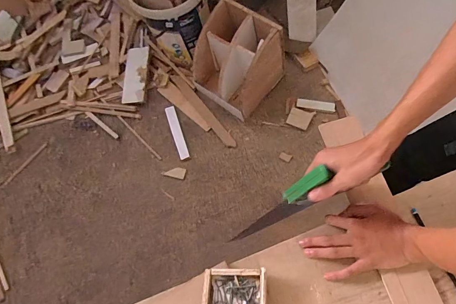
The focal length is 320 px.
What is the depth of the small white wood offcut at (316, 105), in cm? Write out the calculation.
Edges: (296, 103), (335, 108)
Actual size ≈ 18.3 cm
Size in the image = sqrt((335 - 296)^2 + (108 - 103)^2) = 39 px
Distance from the camera = focal length * actual size / size in the image = 320 * 18.3 / 39 = 150.2 cm
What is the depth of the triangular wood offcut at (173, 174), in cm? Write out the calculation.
Edges: (162, 172), (184, 178)
Actual size ≈ 10.1 cm
Size in the image = sqrt((184 - 162)^2 + (178 - 172)^2) = 23 px
Distance from the camera = focal length * actual size / size in the image = 320 * 10.1 / 23 = 140.5 cm
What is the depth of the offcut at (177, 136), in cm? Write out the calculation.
Edges: (168, 107), (185, 159)
Actual size ≈ 25.1 cm
Size in the image = sqrt((185 - 168)^2 + (159 - 107)^2) = 55 px
Distance from the camera = focal length * actual size / size in the image = 320 * 25.1 / 55 = 146.0 cm
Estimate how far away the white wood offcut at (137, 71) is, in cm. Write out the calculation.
Edges: (138, 47), (132, 103)
Actual size ≈ 26.9 cm
Size in the image = sqrt((138 - 132)^2 + (103 - 47)^2) = 56 px
Distance from the camera = focal length * actual size / size in the image = 320 * 26.9 / 56 = 153.7 cm
